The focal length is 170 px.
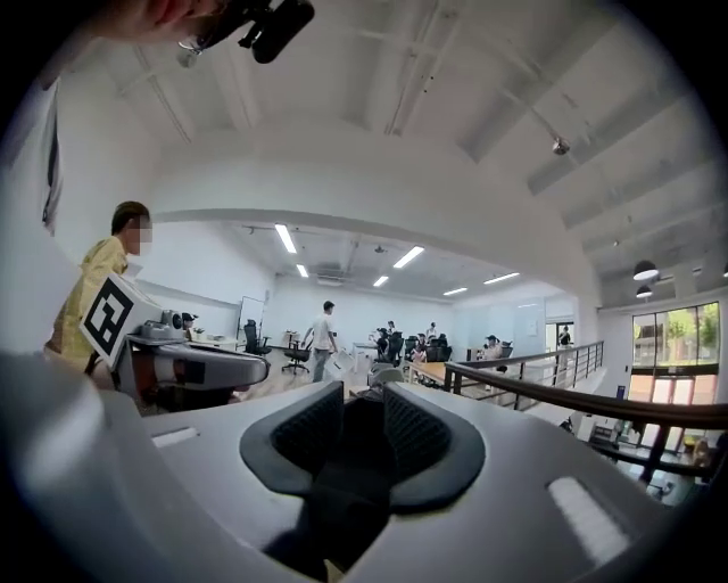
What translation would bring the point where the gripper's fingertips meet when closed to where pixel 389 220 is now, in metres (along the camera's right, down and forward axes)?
(0.234, -0.704, 1.333)

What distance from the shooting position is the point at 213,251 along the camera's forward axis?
2750mm

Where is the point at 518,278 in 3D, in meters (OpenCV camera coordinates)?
(4.660, -0.479, 4.171)

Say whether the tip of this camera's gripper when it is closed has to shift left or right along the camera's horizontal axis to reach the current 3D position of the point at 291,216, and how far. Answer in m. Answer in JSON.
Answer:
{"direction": "left", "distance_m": 0.605}

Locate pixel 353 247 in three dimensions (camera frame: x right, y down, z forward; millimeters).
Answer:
(-291, -1275, 4613)

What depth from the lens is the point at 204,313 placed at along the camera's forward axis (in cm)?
268.6

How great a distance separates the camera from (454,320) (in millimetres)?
6253

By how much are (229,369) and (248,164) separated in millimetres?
1955

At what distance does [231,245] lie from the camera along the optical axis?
3.311m

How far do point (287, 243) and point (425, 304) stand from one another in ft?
16.509

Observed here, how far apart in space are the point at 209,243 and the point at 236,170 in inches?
89.75

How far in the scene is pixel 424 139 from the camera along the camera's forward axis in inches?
64.78

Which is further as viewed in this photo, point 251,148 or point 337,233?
point 337,233

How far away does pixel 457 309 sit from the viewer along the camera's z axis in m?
6.201

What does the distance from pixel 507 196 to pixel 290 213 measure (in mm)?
2900

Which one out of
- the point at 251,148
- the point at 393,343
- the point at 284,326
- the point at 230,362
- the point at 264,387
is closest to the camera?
the point at 230,362

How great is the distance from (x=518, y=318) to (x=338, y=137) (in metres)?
5.888

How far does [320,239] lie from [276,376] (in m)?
3.481

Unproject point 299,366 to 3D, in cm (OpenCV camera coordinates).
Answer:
(-175.5, 196.9, 436.7)

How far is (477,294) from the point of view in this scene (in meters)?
5.552

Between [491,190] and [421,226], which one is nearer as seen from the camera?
[421,226]

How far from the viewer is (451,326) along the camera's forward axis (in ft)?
20.407

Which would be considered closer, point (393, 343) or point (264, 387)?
point (264, 387)

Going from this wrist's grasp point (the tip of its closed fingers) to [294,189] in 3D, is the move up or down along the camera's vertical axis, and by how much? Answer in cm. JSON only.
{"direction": "up", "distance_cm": 95.1}

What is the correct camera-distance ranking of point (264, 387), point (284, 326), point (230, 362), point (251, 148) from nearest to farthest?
point (230, 362), point (251, 148), point (264, 387), point (284, 326)

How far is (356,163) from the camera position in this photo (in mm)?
1433

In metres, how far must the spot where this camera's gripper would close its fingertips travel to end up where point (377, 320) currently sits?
5.889
